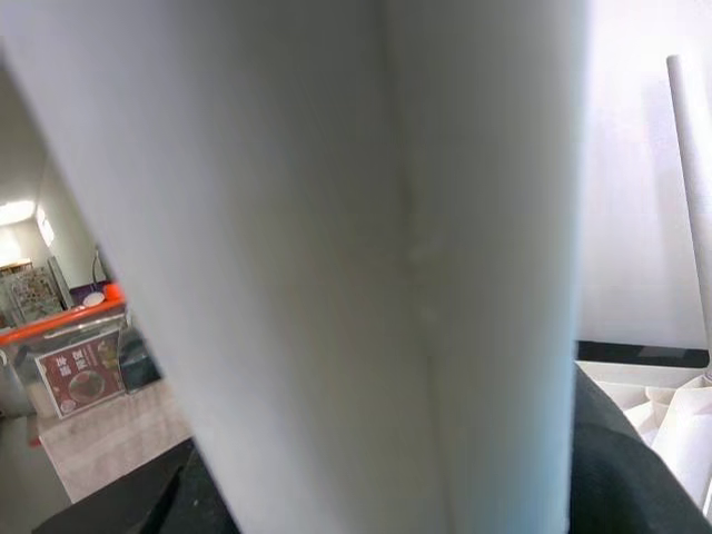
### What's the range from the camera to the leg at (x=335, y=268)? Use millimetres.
The camera is 54 millimetres from the leg at (x=335, y=268).

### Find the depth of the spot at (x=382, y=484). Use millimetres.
59 millimetres, roughly.

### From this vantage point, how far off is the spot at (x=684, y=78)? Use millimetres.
I'd say 574 millimetres.

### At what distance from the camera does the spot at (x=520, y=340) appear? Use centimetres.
Roughly 5.8 centimetres from the viewpoint.

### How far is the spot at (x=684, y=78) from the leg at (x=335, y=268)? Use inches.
It's about 28.0 inches.

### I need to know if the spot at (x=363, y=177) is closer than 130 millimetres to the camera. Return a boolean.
True

